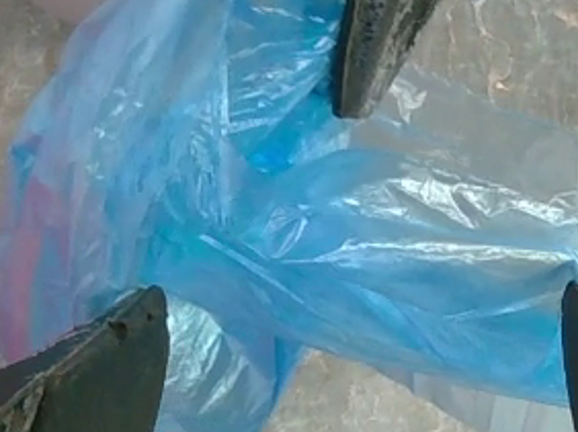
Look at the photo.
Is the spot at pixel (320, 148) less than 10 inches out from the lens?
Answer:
Yes
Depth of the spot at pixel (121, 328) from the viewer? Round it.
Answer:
Roughly 5 inches
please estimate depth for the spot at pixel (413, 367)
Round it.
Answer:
Roughly 6 inches
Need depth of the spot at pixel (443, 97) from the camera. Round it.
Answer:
Roughly 6 inches
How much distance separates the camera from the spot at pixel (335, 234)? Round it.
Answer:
Roughly 5 inches
